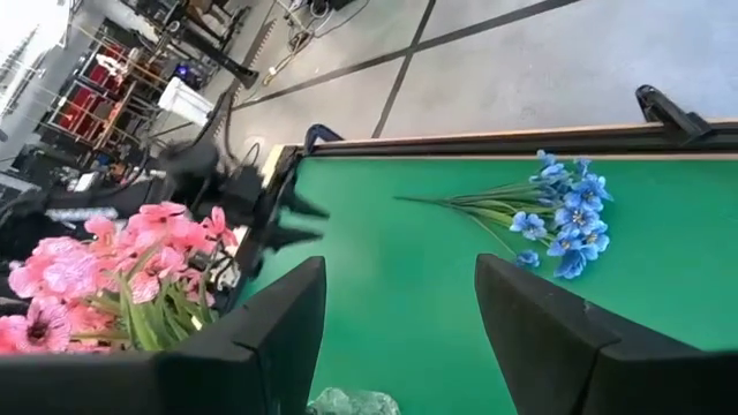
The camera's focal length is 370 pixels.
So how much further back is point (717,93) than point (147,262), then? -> Depth difference is 32.5 inches.
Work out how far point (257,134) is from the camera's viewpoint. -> Somewhere near 142.6 inches.
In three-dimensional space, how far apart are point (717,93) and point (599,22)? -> Straight line: 22.3 inches.
